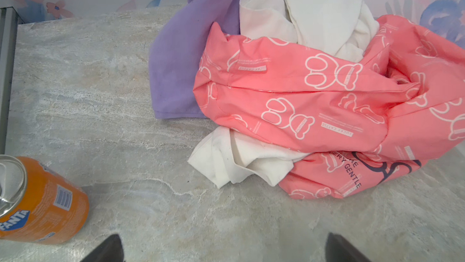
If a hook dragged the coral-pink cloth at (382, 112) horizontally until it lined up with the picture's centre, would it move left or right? Left
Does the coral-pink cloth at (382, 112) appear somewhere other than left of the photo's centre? Yes
